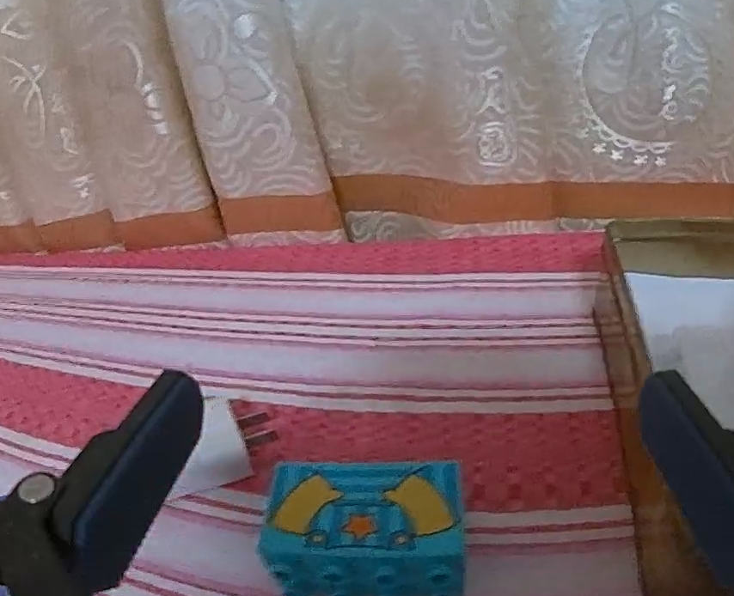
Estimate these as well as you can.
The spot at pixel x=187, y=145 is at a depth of 34.4 cm.
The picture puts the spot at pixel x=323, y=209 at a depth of 36.6 cm.
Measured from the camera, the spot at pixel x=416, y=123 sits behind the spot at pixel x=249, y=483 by 12.9 cm.
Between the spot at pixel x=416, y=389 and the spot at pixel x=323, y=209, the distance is 16.8 cm.
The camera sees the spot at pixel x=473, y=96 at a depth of 30.9 cm.
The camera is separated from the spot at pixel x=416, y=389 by 24.7 cm.
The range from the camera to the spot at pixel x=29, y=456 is 21.9 cm.
